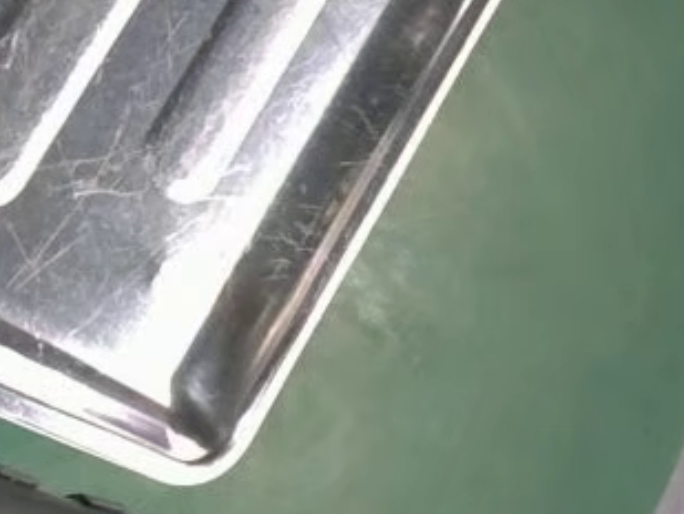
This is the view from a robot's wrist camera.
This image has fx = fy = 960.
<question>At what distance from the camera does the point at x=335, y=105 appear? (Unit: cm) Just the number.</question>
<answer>29.4</answer>
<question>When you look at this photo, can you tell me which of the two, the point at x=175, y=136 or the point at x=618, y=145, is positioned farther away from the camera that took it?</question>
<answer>point at x=618, y=145</answer>
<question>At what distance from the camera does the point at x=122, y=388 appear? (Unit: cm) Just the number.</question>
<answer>26.3</answer>
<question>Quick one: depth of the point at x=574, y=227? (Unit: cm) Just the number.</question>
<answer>50.0</answer>
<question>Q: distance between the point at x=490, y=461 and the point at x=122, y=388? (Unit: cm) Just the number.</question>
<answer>27.9</answer>
